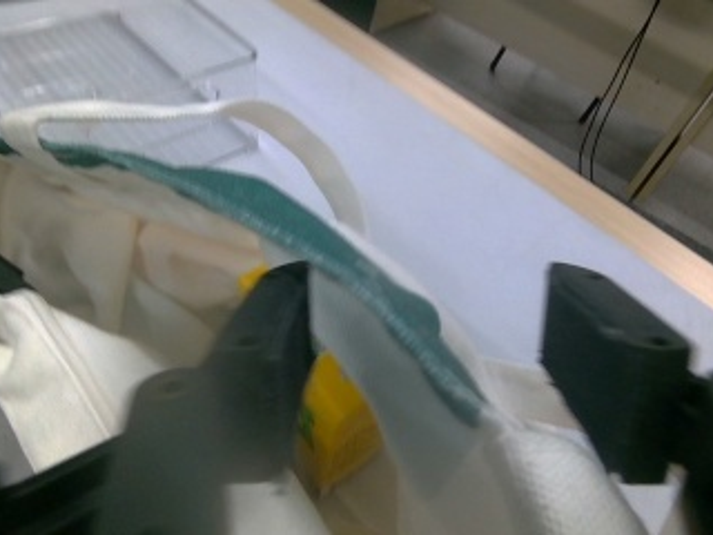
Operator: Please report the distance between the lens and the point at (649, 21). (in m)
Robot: It's 1.226 m away.
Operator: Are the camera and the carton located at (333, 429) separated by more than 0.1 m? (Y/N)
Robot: Y
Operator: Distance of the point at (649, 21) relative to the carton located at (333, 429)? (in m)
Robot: ~1.485 m
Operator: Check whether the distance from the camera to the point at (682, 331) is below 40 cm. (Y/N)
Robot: Y
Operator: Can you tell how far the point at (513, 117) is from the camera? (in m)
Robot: It's about 1.765 m away.
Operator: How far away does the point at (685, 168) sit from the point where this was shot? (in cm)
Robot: Around 169.1 cm.
